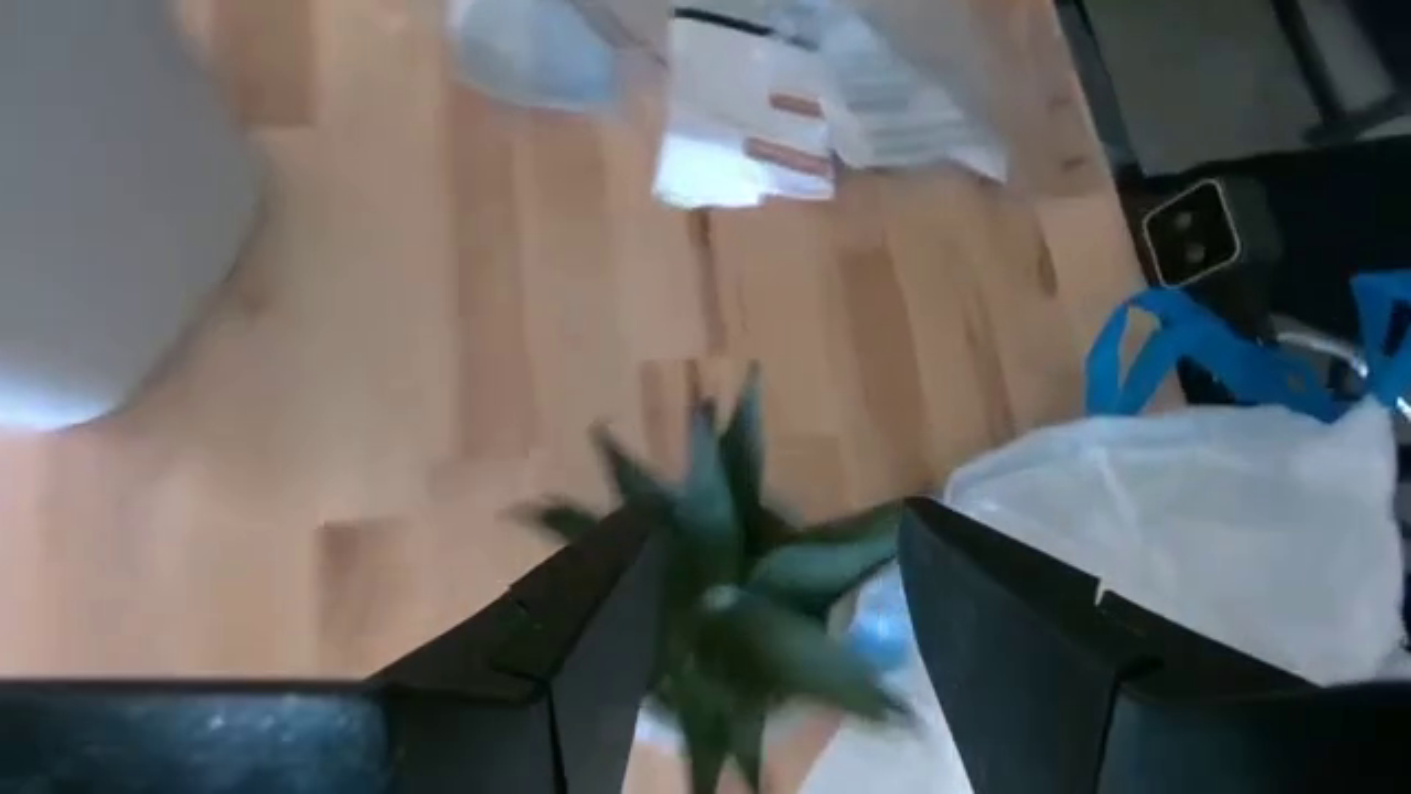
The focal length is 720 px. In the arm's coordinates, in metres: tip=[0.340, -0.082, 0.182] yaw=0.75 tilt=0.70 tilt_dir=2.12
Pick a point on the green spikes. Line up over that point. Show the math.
Green spikes: pixel (728, 563)
Going straight down, the gripper lands at: (695, 583)
Offset right in the image ~ 0.010 m
Offset up in the image ~ 0.006 m
Image right, in the arm's axes = (cos(yaw), sin(yaw)) = (cos(0.75), sin(0.75)) = (0.732, 0.682)
Image up, in the arm's axes = (-sin(yaw), cos(yaw)) = (-0.682, 0.732)
Move = offset right * image right + offset up * image up = 0.010 * (0.732, 0.682) + 0.006 * (-0.682, 0.732) = (0.003, 0.011) m
New position = tip + move = (0.340, -0.082) + (0.003, 0.011) = (0.343, -0.071) m
Distance to move = sqrt(0.003**2 + 0.011**2) = 0.011 m
Already lined up (within 0.02 m)? 0.011 < 0.02, so yes
